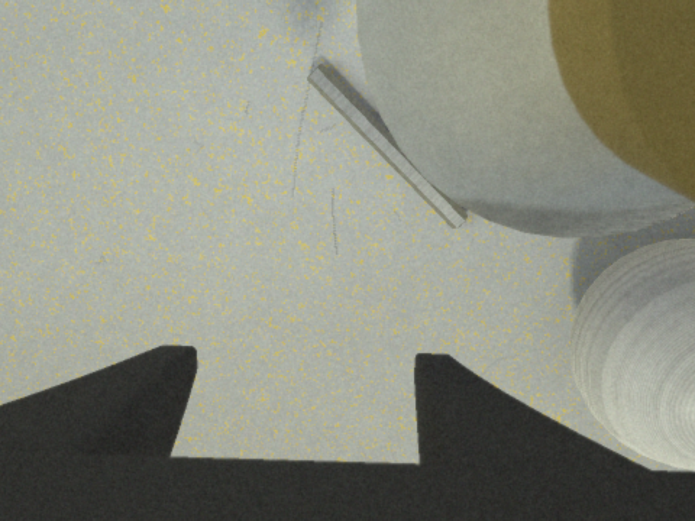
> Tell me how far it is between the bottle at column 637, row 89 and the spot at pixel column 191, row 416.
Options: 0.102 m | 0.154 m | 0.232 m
0.232 m
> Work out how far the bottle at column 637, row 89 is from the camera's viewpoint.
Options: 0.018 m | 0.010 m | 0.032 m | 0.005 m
0.032 m
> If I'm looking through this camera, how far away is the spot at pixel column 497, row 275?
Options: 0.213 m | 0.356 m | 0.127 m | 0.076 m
0.213 m
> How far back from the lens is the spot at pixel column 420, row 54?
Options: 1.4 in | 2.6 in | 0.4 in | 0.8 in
2.6 in
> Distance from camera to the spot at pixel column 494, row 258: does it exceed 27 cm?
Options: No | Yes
No
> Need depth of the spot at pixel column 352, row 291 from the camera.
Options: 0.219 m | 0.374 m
0.219 m
